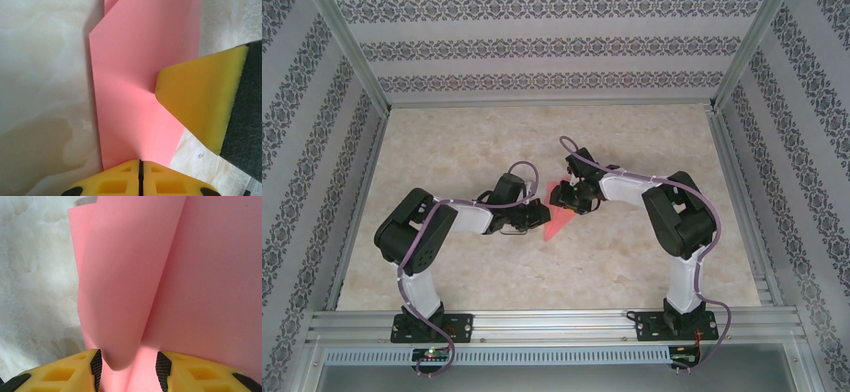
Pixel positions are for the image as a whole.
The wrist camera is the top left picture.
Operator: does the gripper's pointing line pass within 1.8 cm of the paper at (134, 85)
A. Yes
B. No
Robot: B. No
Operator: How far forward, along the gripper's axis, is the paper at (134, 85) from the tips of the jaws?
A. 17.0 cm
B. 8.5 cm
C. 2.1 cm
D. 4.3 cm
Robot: C. 2.1 cm
